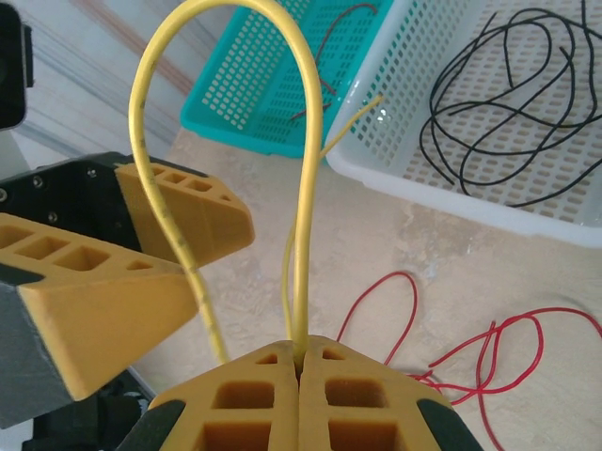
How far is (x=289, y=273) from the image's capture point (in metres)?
0.471

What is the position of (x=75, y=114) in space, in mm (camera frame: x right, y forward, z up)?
(-382, 629, 187)

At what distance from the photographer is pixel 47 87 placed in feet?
1.932

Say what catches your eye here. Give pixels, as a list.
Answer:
- yellow cable (310, 143)
- dark cable (326, 35)

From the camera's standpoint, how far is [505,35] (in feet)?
1.352

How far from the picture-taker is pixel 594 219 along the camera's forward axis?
0.320 meters

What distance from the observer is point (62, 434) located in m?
0.396

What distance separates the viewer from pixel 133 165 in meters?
0.164

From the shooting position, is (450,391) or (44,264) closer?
(44,264)

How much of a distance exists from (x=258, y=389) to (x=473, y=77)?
0.456 meters

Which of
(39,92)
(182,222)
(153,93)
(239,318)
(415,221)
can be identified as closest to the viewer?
(182,222)

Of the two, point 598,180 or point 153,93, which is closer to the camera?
point 598,180

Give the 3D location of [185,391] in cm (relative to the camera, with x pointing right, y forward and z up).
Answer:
(-2.1, 6.7, -3.1)

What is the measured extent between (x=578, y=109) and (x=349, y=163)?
229 millimetres

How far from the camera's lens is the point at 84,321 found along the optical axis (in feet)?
0.296

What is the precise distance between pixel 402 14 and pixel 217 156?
1.176ft

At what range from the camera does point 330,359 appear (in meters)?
0.080

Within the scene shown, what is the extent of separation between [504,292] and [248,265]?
31.0cm
